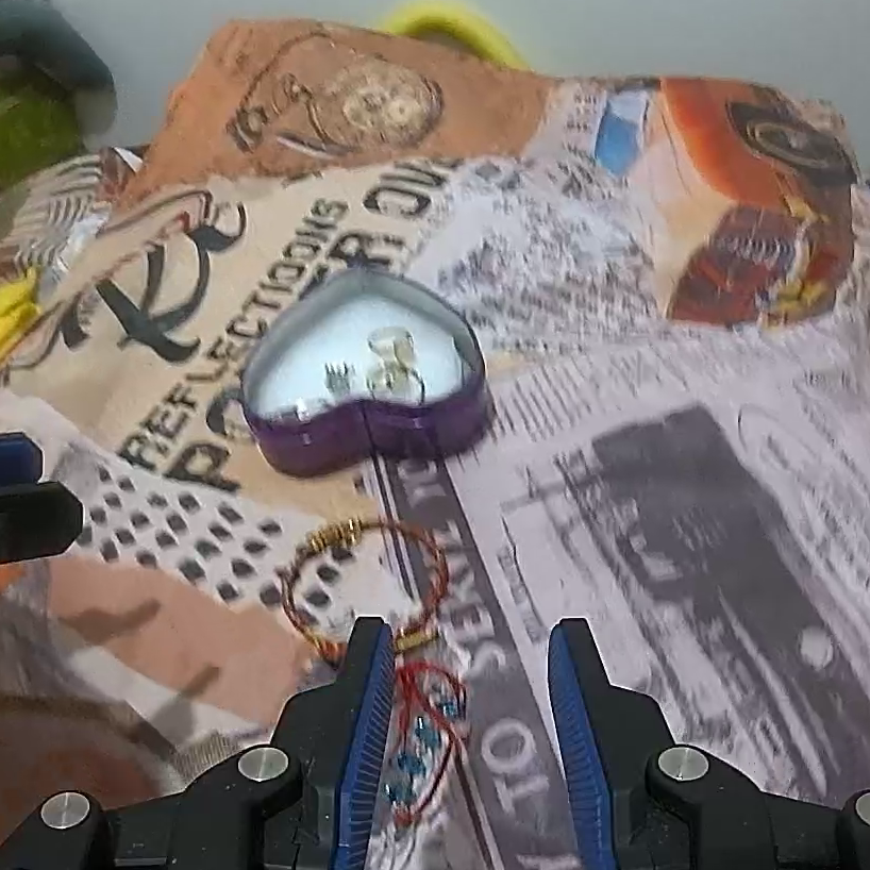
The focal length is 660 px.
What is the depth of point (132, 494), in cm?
26.1
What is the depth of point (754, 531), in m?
0.222
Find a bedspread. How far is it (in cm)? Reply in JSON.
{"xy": [709, 464], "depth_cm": 24.6}
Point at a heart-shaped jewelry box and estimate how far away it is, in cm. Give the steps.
Pixel: (367, 368)
Opposite edges: (241, 384), (481, 352)
Size in the image = √((481 - 241)² + (384 - 352)²) = 242 px
Real size ≈ 10.1 cm
Distance from the camera = focal length · real size / size in the image = 660 · 10.1 / 242 = 27.5 cm
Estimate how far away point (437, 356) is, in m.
0.275
